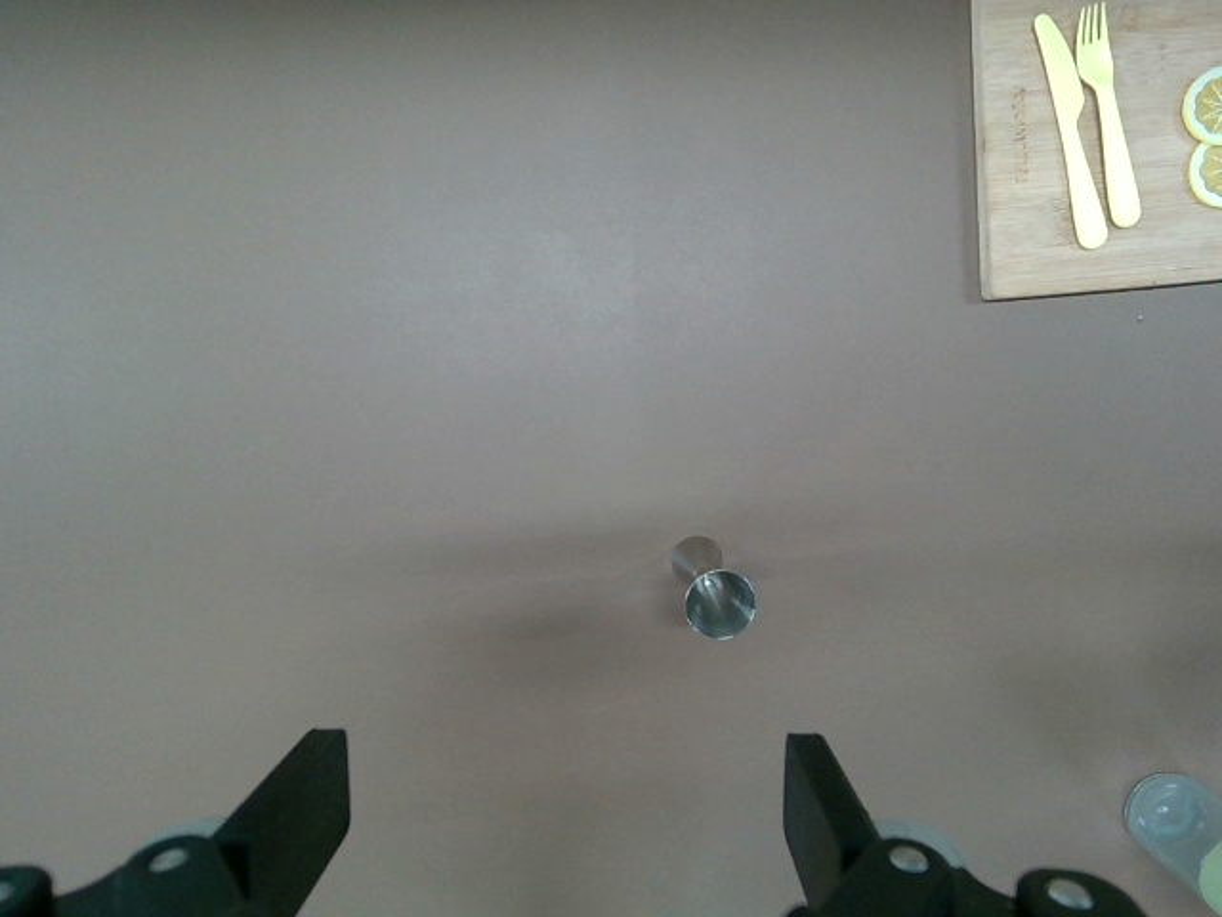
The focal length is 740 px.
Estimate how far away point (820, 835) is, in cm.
12.5
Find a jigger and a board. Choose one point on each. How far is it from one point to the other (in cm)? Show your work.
Jigger: at (718, 600), depth ~ 49.8 cm
Board: at (1165, 42), depth ~ 53.8 cm
Difference in the image plane ~ 52.0 cm
Depth difference = 53.8 - 49.8 = 4.0 cm
Total distance = sqrt(difference in the image plane**2 + depth difference**2) = sqrt(52.0**2 + 4.0**2) = 52.2 cm
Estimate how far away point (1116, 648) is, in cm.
61.6
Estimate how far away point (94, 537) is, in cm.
58.5
